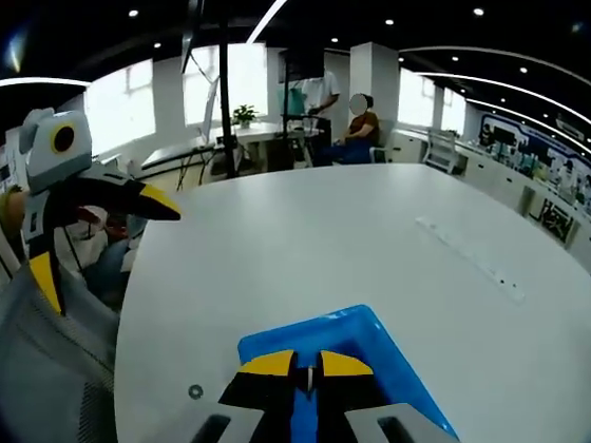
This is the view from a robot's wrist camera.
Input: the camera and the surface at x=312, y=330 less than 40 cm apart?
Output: yes
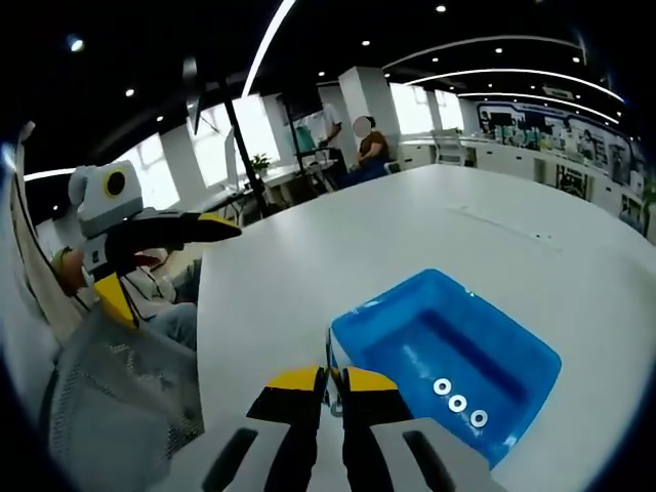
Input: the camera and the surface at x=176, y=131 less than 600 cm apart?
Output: yes
